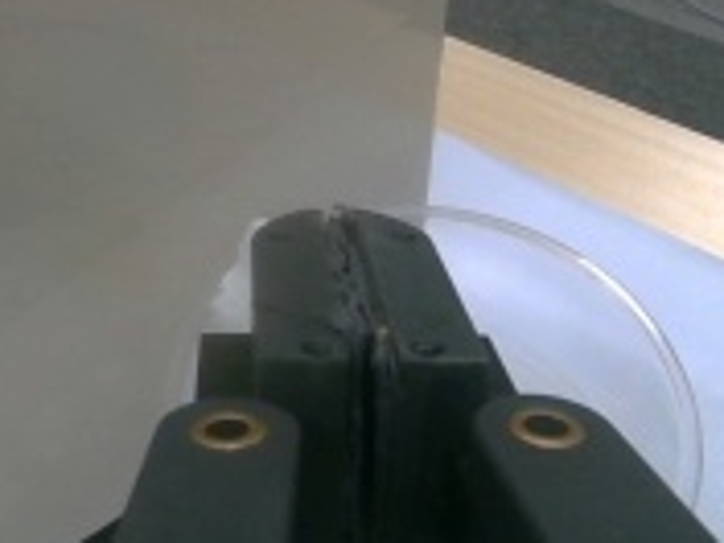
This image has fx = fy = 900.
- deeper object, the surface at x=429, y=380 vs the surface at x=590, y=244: the surface at x=590, y=244
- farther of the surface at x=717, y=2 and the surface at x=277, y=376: the surface at x=717, y=2
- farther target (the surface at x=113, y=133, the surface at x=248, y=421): the surface at x=113, y=133
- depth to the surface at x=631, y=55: 149 cm
